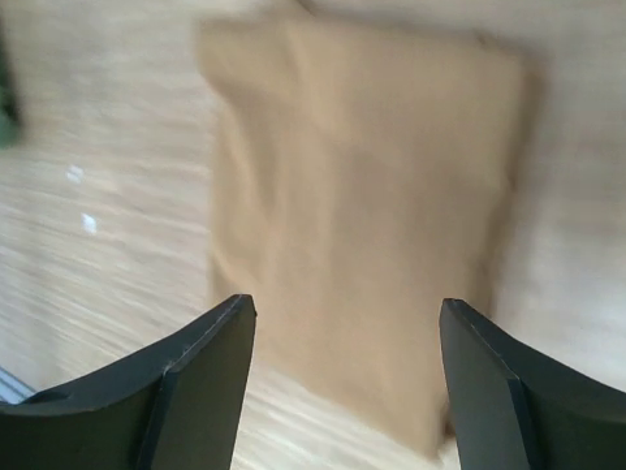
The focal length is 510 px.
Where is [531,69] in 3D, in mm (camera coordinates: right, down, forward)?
(86, -65, 194)

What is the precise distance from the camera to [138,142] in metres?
0.38

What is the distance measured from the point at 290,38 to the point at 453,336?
0.635ft

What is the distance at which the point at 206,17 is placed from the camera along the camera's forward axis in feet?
1.00

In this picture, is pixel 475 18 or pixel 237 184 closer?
pixel 475 18

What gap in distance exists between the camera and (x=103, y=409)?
6.4 cm

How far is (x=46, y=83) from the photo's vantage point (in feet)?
1.45

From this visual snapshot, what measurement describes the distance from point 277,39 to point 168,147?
0.399ft

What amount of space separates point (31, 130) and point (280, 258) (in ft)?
1.08

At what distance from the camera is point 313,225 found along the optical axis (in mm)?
248

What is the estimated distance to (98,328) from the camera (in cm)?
47.5

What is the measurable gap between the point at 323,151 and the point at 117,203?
0.23m

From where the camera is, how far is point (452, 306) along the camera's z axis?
131mm

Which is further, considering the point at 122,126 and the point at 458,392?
the point at 122,126

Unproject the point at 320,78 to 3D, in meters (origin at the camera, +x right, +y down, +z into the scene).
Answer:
(0.004, -0.075, 0.248)

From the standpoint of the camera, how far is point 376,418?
237mm

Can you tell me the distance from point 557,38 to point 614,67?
2.4 cm

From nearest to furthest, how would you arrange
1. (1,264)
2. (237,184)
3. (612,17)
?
(612,17) < (237,184) < (1,264)

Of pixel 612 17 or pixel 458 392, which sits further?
pixel 612 17

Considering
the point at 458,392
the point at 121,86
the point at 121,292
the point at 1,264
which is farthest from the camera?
the point at 1,264

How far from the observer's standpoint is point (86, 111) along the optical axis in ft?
1.35

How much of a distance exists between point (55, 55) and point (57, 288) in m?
0.22

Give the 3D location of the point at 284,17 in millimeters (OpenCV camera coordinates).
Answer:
(-15, -113, 267)
